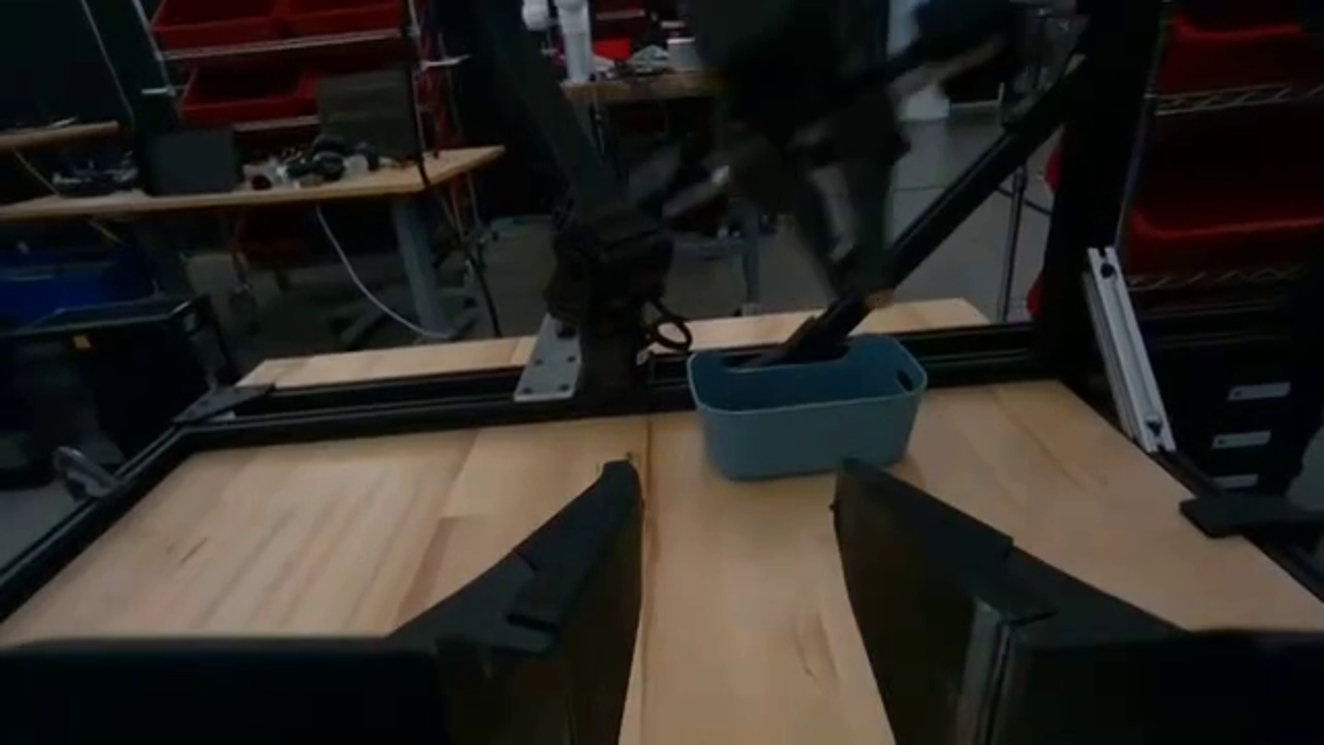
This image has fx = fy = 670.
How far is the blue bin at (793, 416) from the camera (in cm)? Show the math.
Physical span ~ 14.2 cm
Edges: (701, 418), (919, 396)
Span in pixels = sqrt((919 - 701)**2 + (418 - 396)**2) = 219 px
Distance = focal length * physical span / span in pixels = 670 * 14.2 / 219 = 43.4 cm
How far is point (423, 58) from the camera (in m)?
3.000
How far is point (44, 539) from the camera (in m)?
0.442
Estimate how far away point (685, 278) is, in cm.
322.2
